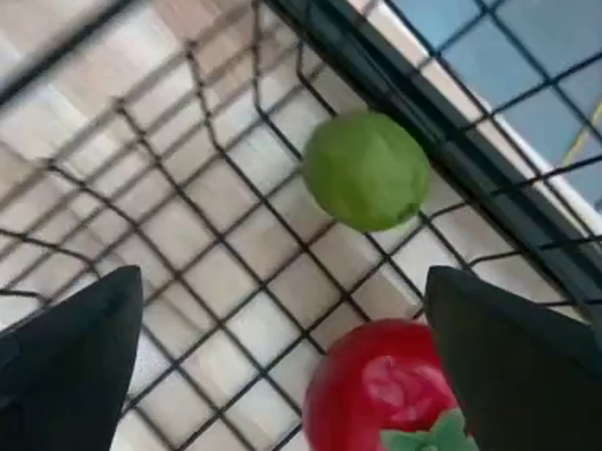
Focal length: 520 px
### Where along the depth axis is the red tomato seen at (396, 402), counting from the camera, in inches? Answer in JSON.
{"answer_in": 6.7}

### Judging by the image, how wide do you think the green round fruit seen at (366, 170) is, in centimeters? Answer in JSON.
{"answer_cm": 5.1}

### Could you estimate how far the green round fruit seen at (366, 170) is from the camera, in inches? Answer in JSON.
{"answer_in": 7.6}

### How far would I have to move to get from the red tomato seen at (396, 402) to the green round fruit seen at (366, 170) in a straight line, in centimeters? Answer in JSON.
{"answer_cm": 8.2}

